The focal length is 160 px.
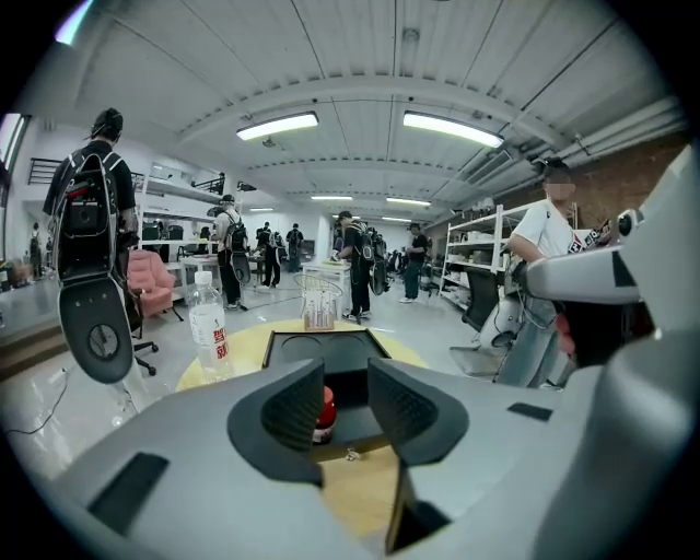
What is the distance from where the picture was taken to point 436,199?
436.8 cm

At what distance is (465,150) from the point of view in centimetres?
194.7

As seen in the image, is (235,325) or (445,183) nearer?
(235,325)

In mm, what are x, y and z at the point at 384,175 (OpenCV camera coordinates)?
(811, -2485, 3502)

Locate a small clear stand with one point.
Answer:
(318, 305)

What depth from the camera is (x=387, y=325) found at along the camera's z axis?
2337 mm

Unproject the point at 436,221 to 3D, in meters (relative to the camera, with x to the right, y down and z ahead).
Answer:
(2.645, -1.791, 4.559)

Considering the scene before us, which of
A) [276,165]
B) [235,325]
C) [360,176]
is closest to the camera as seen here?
[235,325]

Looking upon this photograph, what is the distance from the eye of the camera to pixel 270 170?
3232 mm

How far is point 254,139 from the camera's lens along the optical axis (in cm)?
213.0

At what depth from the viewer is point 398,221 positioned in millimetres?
4604

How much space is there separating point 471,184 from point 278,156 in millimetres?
4029

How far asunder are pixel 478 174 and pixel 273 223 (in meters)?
5.20

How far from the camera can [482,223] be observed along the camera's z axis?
262.8 centimetres

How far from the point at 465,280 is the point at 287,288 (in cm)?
382.4

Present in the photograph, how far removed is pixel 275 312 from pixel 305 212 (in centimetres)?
332.8

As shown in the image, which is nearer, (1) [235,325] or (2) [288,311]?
(1) [235,325]

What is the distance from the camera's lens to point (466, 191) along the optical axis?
3399 mm
